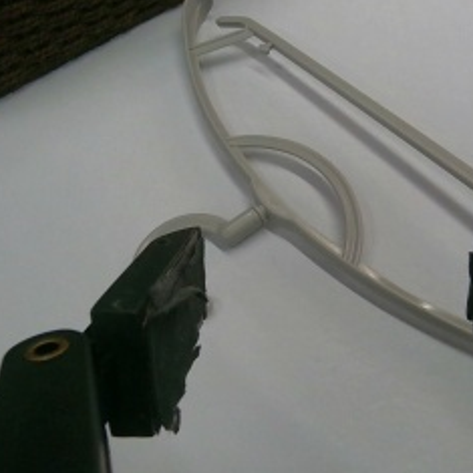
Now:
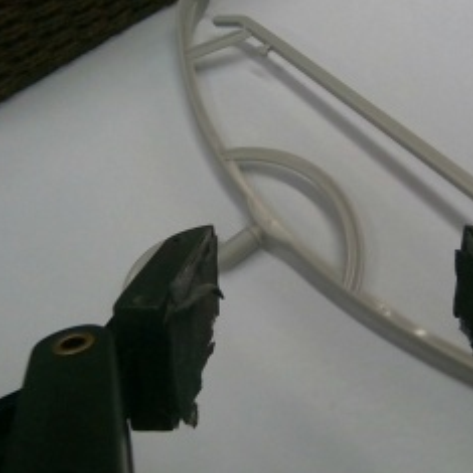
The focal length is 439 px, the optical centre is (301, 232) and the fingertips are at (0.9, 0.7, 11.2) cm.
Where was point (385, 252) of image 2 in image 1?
[385, 233]
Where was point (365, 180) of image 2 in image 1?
[364, 167]
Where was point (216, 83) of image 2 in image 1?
[219, 78]
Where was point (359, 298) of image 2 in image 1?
[361, 275]
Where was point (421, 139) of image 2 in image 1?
[417, 132]
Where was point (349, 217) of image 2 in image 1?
[349, 201]
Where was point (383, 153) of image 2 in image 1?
[380, 144]
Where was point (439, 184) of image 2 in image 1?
[435, 173]
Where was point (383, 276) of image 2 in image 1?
[384, 255]
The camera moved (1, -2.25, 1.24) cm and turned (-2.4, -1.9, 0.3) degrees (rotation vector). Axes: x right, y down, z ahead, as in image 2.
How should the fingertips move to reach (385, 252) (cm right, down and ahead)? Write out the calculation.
Match in image 1: (385, 233)
Lens distortion: small
Corrected for the turn = (385, 233) rotated by (2.4, 1.9, -0.3) degrees = (400, 214)
Disparity in y = 214 - 252 = -38 px
Pixels from centre = 214 - 232 = -18 px
Depth = (focal length · move down - pixels from centre · move ahead) / disparity = (439 · (-2.25) - (-18) · 1.24) / (-38) = (-987.75 - (-22.32)) / (-38) = -965.43 / (-38) = 25.4 cm
Right of the camera = (x - centre x) · depth / focal length = (385 - 301) · 25.4 / 439 = 4.9 cm
Down from the camera = (y - centre y) · depth / focal length = (252 - 232) · 25.4 / 439 = 1.2 cm
From the fingertips = (right, down, depth) - fingertips = (4.9, 1.2, 25.4) - (0.9, 0.7, 11.2) = (4.0, 0.5, 14.2) cm
Between the fingers? no
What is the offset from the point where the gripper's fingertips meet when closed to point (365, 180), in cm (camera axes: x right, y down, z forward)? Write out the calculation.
Match in image 1: (364, 167)
Lens distortion: small
Corrected for the turn = (364, 167) rotated by (2.4, 1.9, -0.3) degrees = (379, 147)
Disparity in y = 147 - 180 = -33 px
Pixels from centre = 147 - 232 = -85 px
Depth = (focal length · move down - pixels from centre · move ahead) / disparity = (439 · (-2.25) - (-85) · 1.24) / (-33) = (-987.75 - (-105.4)) / (-33) = -882.35 / (-33) = 26.7 cm
Right of the camera = (x - centre x) · depth / focal length = (365 - 301) · 26.7 / 439 = 3.9 cm
Down from the camera = (y - centre y) · depth / focal length = (180 - 232) · 26.7 / 439 = -3.2 cm
From the fingertips = (right, down, depth) - fingertips = (3.9, -3.2, 26.7) - (0.9, 0.7, 11.2) = (3.0, -3.9, 15.5) cm
Between the fingers? no
